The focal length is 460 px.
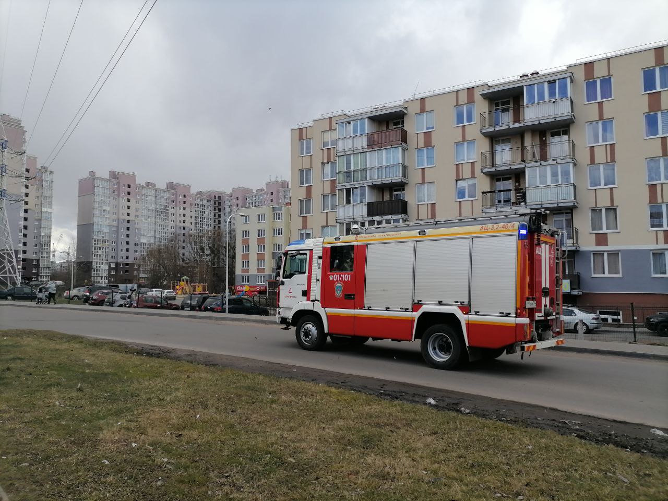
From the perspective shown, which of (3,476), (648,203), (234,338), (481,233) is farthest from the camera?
(648,203)

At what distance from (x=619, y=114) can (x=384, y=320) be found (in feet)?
91.6

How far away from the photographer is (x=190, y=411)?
222 inches

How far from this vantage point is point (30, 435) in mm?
4578

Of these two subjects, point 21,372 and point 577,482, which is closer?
point 577,482

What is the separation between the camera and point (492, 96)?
34625 millimetres

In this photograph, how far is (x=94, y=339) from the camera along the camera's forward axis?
13.5 m

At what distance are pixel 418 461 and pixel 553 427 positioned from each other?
256 cm

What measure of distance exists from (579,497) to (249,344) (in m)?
11.5

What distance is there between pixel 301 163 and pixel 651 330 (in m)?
32.6

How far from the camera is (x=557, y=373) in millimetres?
9961

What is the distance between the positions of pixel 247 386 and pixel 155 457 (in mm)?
2928

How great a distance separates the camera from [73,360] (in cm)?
913

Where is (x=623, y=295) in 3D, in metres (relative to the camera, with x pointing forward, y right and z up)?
(28.97, 18.34, -2.86)

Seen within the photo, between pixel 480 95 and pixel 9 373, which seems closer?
pixel 9 373

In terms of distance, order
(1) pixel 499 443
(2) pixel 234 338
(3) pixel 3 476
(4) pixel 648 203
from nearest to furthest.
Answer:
(3) pixel 3 476 < (1) pixel 499 443 < (2) pixel 234 338 < (4) pixel 648 203

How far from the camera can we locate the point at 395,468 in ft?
13.4

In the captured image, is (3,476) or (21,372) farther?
(21,372)

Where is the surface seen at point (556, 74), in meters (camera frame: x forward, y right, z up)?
(31.20, 15.13, 12.00)

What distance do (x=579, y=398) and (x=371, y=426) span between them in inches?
175

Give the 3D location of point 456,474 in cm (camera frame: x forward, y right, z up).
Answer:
(395, 106, -193)

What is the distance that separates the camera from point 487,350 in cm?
1042

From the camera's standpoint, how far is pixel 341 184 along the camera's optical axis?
4053cm
